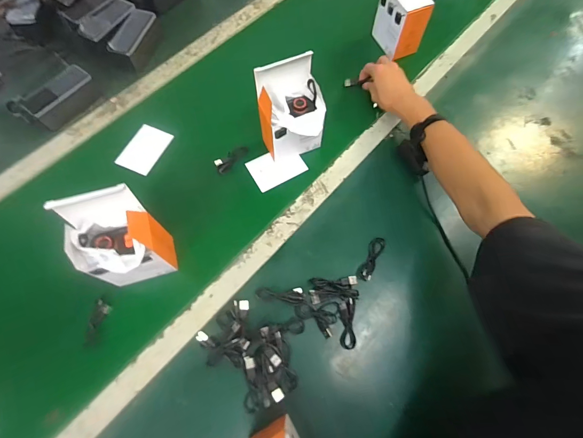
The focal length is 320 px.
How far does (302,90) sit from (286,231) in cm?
24.0

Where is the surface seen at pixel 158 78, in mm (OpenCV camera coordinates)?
(-283, -299, 680)

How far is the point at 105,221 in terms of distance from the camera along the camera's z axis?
43.2cm

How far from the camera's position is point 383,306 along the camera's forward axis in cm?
48.6

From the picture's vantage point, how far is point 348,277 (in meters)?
0.501

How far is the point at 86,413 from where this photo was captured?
0.433 meters

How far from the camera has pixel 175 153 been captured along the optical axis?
615mm

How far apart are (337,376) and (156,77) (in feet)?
2.218

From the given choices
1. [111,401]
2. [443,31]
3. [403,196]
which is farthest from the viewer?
[443,31]

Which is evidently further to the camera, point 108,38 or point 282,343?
point 108,38

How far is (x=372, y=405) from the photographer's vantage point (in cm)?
44.2

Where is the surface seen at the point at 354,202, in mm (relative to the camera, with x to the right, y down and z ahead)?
(112, -29, 569)

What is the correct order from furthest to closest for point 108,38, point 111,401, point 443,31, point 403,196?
point 443,31, point 108,38, point 403,196, point 111,401

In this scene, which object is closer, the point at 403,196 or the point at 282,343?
the point at 282,343

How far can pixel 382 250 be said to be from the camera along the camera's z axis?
52.6 centimetres

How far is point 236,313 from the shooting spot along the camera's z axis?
18.99 inches

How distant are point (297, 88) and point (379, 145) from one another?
200 millimetres

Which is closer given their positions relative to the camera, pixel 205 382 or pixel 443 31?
pixel 205 382

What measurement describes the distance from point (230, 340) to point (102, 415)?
0.642 ft

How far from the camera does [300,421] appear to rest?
1.435ft

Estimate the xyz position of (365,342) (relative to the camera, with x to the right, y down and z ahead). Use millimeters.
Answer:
(109, 183, 472)

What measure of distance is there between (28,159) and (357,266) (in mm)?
635

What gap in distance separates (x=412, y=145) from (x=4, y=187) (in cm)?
74.0
